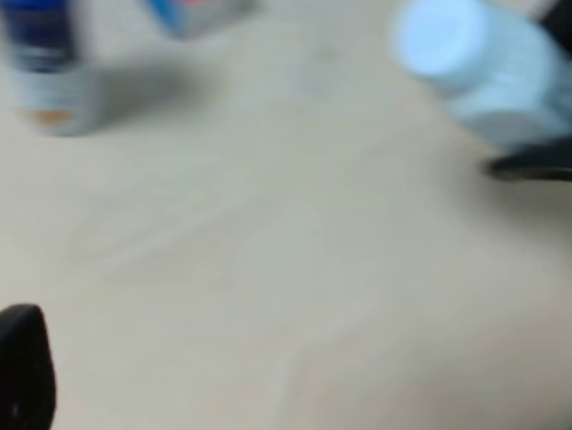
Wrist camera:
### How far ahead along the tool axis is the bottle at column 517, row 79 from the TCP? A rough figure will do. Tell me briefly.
That'd be 207 millimetres.

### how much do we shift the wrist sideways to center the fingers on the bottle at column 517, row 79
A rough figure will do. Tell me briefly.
I'd say 92 millimetres right.

